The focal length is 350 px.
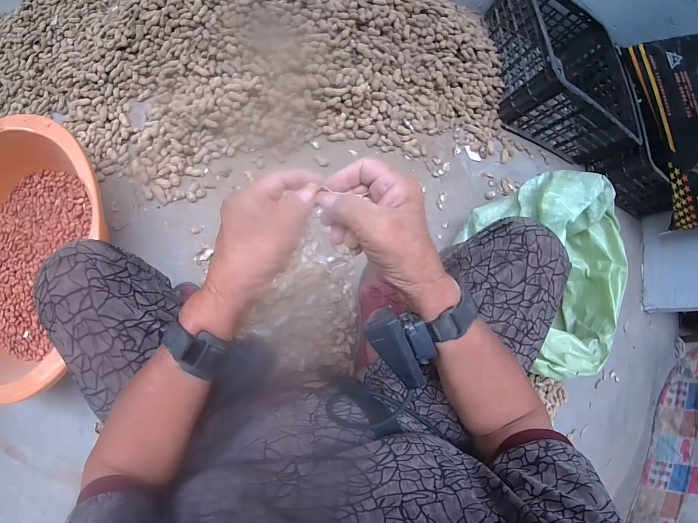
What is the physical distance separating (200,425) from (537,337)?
34.2 centimetres

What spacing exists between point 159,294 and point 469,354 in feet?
0.940

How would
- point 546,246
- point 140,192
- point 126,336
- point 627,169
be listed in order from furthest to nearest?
point 627,169, point 140,192, point 546,246, point 126,336

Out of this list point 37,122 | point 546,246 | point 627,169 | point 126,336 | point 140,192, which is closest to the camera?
point 126,336

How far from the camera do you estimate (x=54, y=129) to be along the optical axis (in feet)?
1.289

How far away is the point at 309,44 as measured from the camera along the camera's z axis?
605 mm

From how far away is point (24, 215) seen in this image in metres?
0.483

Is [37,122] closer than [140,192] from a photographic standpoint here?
Yes

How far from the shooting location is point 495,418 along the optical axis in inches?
11.62

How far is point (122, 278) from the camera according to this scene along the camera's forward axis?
0.820 feet

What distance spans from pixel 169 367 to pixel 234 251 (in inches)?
3.95

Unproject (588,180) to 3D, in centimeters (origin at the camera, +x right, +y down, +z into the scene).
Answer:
(46.6, -16.0, 55.2)

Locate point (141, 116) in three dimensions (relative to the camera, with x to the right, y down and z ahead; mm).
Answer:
(-435, -327, 620)

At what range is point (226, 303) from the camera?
238 millimetres

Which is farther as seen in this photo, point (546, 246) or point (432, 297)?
point (546, 246)

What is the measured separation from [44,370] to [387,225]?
0.498 m

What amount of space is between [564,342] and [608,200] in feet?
0.947

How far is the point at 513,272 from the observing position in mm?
332

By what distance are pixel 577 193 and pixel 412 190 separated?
0.473 m

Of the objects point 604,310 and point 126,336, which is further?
point 604,310

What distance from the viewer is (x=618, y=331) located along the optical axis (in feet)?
2.740

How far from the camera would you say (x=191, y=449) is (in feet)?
0.810

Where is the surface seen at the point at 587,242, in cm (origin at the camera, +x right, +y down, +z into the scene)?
(51.3, -4.8, 62.6)
